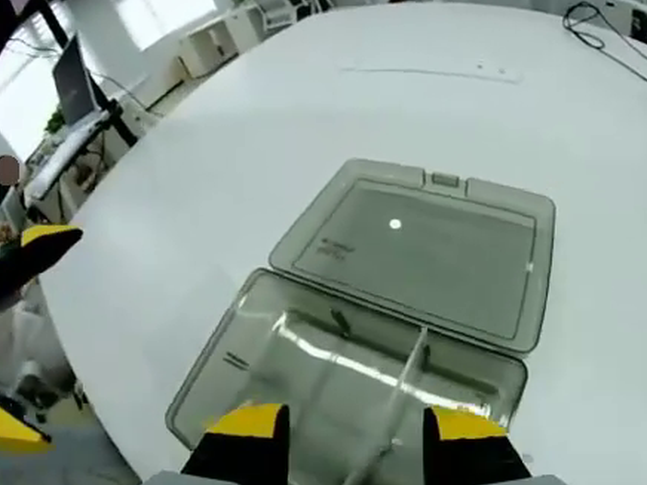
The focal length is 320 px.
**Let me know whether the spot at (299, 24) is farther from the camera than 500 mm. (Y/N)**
Y

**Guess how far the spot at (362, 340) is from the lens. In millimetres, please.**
186

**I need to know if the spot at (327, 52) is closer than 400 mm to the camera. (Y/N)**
N

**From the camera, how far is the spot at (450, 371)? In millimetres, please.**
155

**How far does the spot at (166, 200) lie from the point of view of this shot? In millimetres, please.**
383

